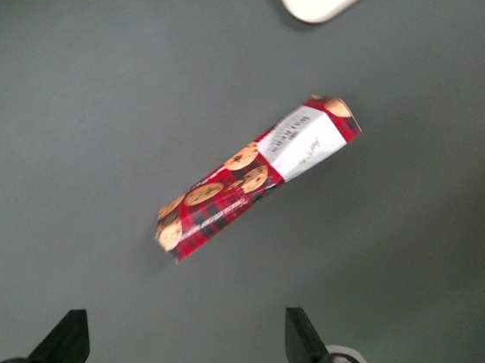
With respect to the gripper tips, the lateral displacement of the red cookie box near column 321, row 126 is 0.121 meters right.
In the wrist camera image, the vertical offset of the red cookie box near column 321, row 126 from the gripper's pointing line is 0.096 meters up.
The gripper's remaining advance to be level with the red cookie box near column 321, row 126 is 0.176 meters.
